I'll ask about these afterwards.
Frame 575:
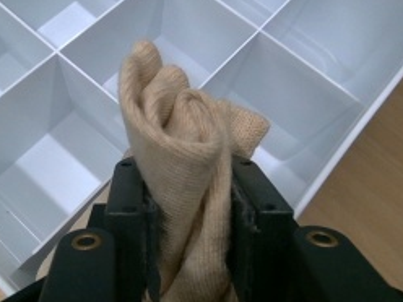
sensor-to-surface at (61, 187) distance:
188 millimeters.
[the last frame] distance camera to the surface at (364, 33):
227 millimeters.
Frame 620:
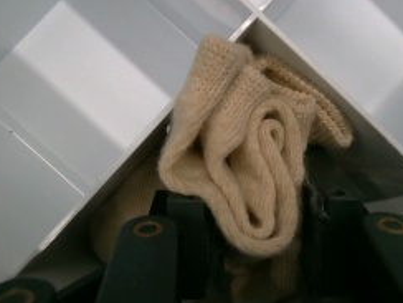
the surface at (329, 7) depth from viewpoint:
133 millimeters.
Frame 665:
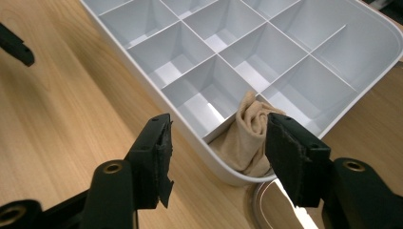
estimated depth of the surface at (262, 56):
276 millimeters.
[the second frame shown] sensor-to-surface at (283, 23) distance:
132 millimeters.
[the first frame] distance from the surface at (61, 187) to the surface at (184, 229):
128 millimeters.
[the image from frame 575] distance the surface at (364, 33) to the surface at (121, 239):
213 millimeters.
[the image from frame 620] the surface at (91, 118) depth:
131 millimeters.
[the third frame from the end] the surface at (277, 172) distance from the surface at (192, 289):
139 millimeters.
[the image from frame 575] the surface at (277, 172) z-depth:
213 millimeters.
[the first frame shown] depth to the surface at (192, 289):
83 millimeters.
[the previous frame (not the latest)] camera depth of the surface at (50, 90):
130 millimeters.
